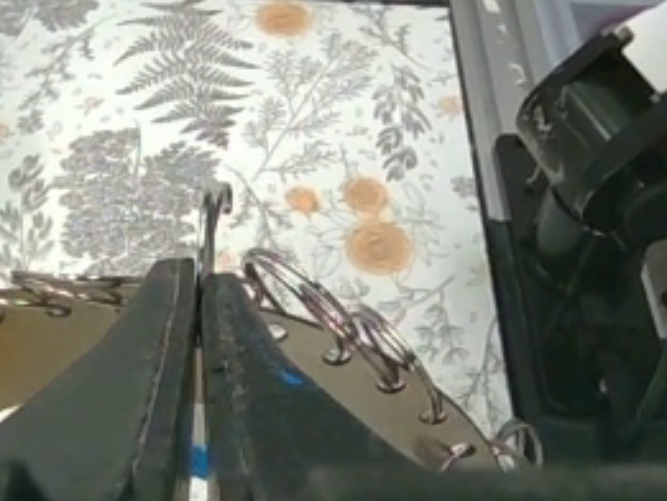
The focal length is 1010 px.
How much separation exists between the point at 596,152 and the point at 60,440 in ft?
1.455

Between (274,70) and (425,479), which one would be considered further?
(274,70)

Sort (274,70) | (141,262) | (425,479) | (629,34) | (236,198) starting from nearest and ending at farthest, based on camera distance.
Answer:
1. (425,479)
2. (629,34)
3. (141,262)
4. (236,198)
5. (274,70)

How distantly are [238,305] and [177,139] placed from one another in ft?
1.758

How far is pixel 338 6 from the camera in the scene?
74.8 cm

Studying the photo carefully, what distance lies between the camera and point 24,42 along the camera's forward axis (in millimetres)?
689

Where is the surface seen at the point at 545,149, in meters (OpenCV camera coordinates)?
(0.106, -0.052, 0.523)

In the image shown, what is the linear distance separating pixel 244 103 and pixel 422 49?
5.57 inches

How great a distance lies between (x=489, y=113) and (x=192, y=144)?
20.1 centimetres

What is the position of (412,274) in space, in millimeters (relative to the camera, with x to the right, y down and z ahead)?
(44, 13, 598)

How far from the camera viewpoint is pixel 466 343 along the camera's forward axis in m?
0.572

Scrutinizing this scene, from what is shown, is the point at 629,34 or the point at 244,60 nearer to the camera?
the point at 629,34

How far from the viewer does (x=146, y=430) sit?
0.085m

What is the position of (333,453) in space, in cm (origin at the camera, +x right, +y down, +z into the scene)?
(0.0, 1.6, 8.2)

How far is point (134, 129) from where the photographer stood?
0.646 metres

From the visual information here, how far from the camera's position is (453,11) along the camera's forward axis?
753mm

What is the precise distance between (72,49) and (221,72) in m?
0.108

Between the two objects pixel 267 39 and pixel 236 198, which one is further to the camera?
pixel 267 39

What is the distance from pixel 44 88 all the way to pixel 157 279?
1.863 feet

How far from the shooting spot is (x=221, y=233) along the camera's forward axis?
0.602 metres

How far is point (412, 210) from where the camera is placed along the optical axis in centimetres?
62.8

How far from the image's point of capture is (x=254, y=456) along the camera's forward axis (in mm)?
79

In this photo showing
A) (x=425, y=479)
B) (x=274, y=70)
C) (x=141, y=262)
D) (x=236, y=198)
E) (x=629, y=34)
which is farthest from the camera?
(x=274, y=70)
